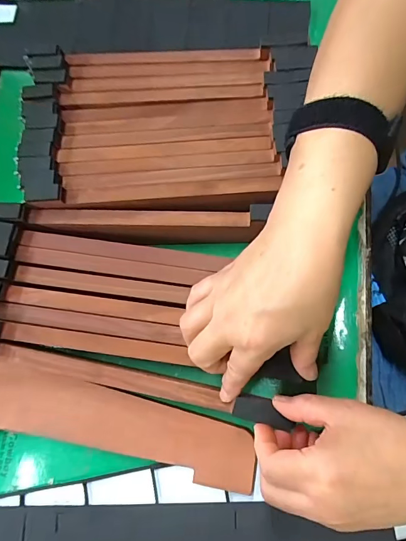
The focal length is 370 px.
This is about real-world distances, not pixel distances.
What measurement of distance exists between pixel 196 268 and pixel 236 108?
0.174m

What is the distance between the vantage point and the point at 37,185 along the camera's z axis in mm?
365

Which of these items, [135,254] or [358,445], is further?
[135,254]

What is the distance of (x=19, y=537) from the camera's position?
345mm

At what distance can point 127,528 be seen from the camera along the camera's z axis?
32.1 cm

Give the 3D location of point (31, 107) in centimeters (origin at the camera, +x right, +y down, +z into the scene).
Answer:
(-17.2, -16.5, 39.4)

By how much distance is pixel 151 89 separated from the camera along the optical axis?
39.3 centimetres

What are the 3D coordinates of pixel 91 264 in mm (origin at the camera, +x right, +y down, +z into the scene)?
(-101, -5, 352)

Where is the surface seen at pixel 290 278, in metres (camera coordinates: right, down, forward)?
(0.056, 0.005, 0.226)

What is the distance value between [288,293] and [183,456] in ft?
0.632

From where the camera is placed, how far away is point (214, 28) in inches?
19.55

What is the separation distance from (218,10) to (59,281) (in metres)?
0.396

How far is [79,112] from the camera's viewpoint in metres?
0.398

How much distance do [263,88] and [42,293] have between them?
0.294 m

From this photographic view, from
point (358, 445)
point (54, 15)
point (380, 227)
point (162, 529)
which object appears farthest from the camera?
point (54, 15)

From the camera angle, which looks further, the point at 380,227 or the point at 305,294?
the point at 380,227

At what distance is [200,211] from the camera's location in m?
0.350

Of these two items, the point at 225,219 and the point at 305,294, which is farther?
the point at 225,219

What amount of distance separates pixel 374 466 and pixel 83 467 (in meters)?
0.274

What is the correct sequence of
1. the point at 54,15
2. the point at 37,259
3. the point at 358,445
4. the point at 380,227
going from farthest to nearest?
the point at 54,15 → the point at 380,227 → the point at 37,259 → the point at 358,445

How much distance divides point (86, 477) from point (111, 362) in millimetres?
123

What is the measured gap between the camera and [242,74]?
1.263 ft

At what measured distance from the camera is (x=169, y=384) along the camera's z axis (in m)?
0.311
